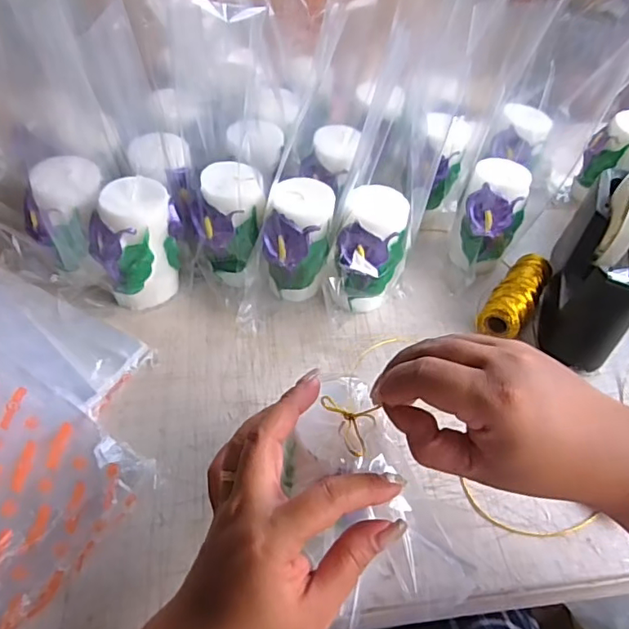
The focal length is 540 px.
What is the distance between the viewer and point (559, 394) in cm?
24.0

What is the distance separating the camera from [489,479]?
25.7 centimetres

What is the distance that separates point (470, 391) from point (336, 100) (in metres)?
0.458

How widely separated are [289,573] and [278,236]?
10.94 inches

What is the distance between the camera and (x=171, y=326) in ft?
1.582

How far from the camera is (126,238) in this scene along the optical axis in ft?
1.396

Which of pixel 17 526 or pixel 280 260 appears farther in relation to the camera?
pixel 280 260

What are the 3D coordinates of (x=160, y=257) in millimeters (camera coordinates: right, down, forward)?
(-129, -48, 455)

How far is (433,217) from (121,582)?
1.532 ft

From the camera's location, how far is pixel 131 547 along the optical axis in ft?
1.166

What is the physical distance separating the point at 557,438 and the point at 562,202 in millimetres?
514

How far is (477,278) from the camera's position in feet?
1.810

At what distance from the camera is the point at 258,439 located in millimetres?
275

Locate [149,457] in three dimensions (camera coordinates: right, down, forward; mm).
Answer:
(-120, 104, 396)

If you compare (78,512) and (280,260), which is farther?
(280,260)

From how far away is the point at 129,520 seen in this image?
14.32 inches

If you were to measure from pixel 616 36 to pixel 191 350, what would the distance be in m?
0.462

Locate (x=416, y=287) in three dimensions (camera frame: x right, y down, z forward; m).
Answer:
(0.101, -0.026, 0.540)

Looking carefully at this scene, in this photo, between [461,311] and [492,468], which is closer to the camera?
[492,468]

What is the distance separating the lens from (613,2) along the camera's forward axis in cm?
46.0

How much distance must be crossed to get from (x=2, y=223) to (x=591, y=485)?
46.5 cm

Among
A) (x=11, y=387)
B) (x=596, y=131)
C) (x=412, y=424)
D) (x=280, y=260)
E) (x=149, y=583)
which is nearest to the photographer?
(x=412, y=424)

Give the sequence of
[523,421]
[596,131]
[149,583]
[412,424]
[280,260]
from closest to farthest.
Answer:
[523,421] < [412,424] < [149,583] < [280,260] < [596,131]
